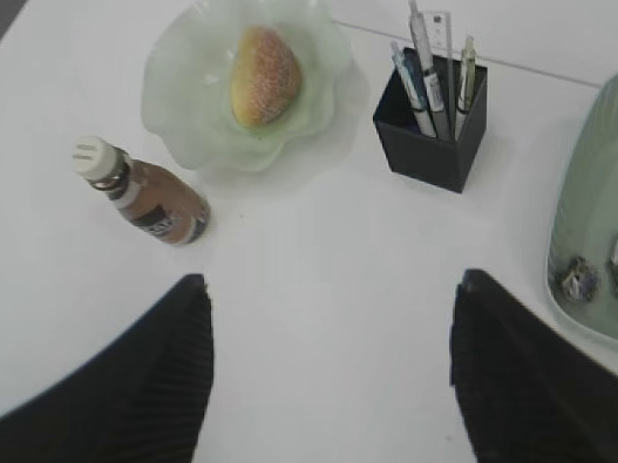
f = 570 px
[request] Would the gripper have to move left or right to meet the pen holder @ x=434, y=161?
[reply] That's right.
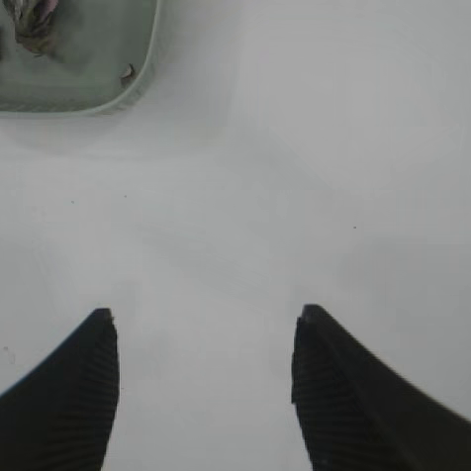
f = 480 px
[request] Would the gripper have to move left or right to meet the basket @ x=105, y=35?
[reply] That's left.
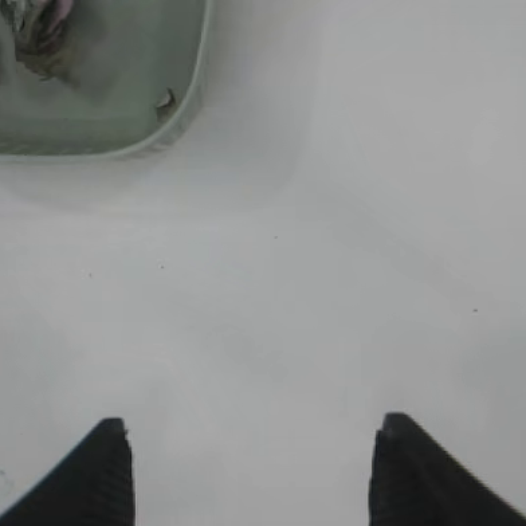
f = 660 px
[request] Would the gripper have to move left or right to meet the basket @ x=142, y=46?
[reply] That's left.
